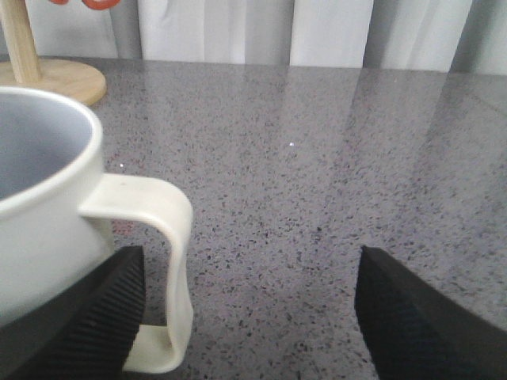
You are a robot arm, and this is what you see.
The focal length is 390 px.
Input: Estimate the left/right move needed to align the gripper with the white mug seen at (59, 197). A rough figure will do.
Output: Just about 5 centimeters left.
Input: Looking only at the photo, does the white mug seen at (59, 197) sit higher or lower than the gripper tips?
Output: In the photo, the white mug seen at (59, 197) appears higher than the gripper tips.
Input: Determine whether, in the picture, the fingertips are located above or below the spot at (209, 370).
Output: In the picture, the fingertips are above the spot at (209, 370).
